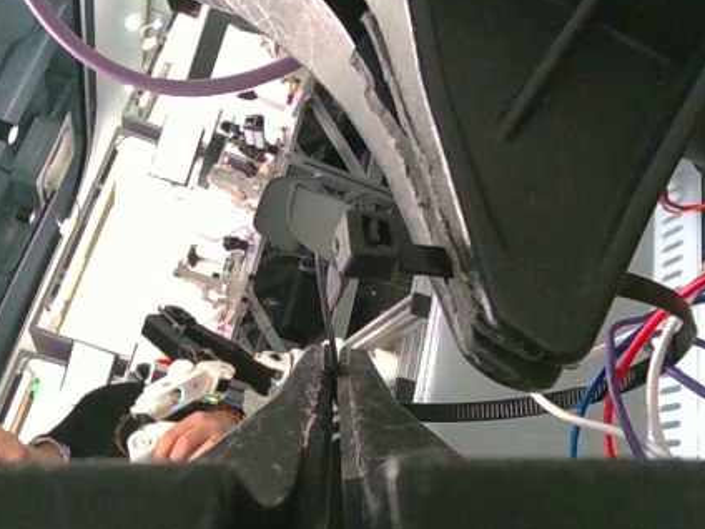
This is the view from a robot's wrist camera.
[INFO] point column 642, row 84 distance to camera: 10.9 cm
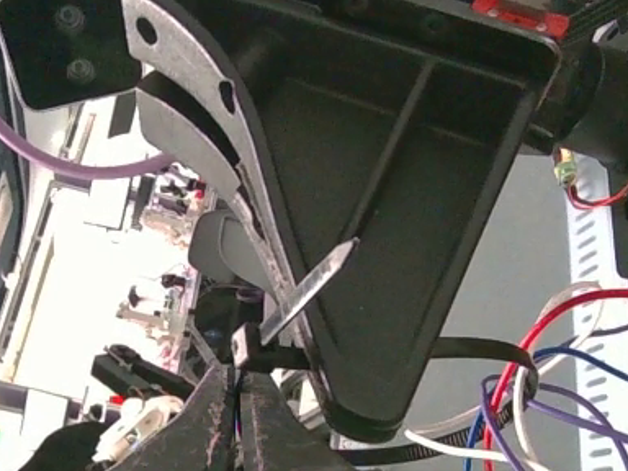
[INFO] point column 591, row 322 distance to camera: 42.6 cm
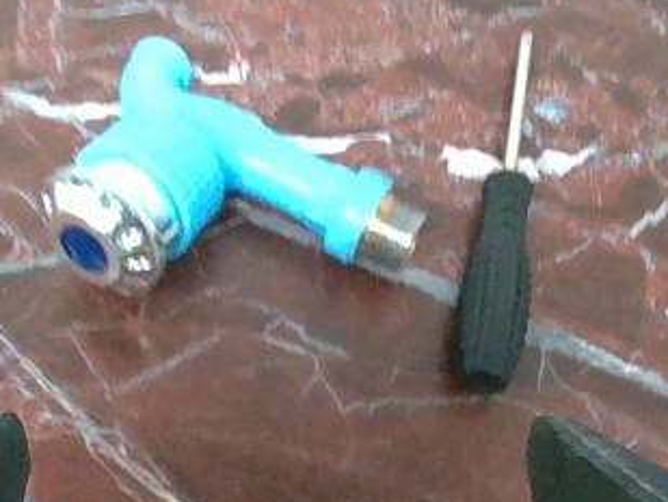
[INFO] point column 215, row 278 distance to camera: 24.7 cm
